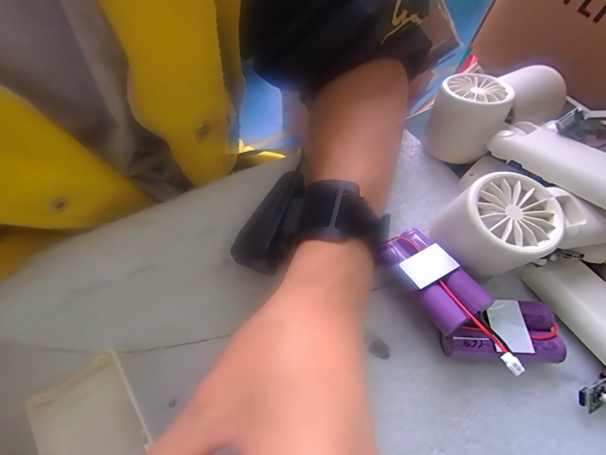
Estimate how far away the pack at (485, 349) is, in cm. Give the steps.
Edge pixels: (439, 340), (563, 340)
Real span ≈ 7.7 cm
Apparent span = 563 − 439 = 124 px
Focal length ≈ 290 px
Depth = focal length × real span / apparent span = 290 × 7.7 / 124 = 18.0 cm
